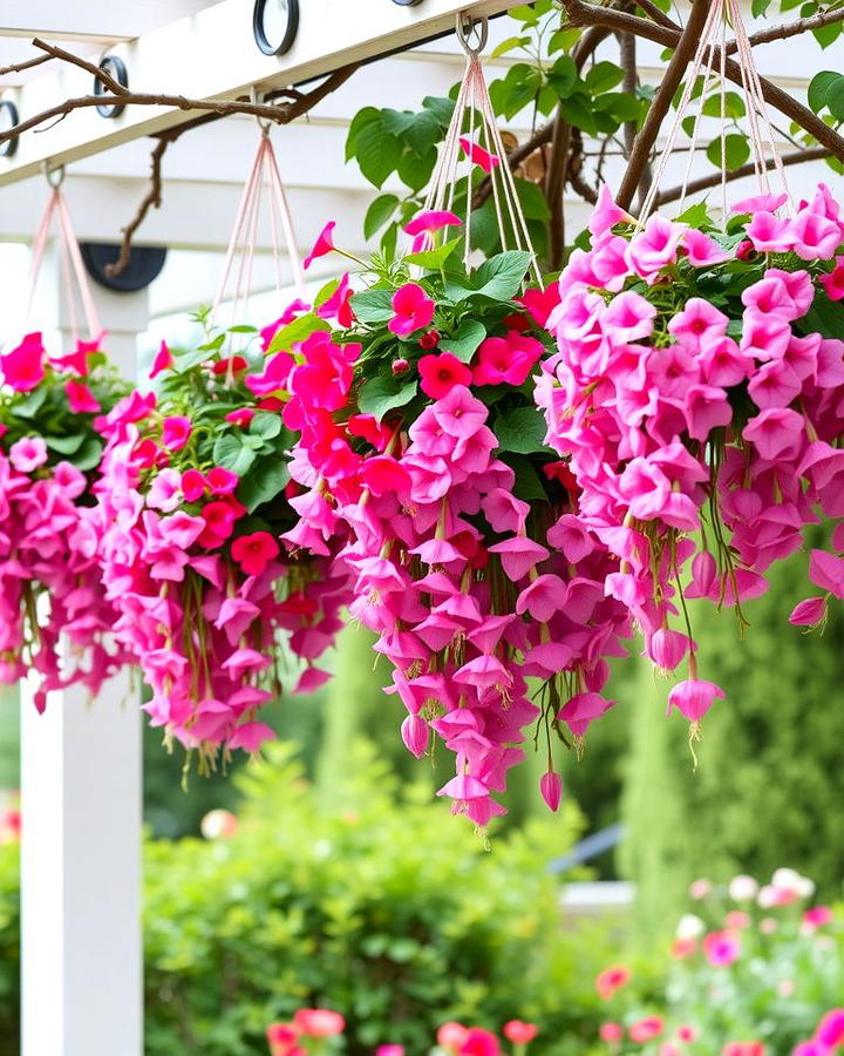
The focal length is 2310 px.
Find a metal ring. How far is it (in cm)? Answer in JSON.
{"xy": [118, 76], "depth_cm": 257.1}
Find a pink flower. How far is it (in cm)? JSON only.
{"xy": [506, 359], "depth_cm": 193.4}
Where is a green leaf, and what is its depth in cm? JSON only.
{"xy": [378, 153], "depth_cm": 235.9}
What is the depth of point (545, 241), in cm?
245.2
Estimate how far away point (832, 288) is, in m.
1.812
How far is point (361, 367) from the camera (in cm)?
197.8
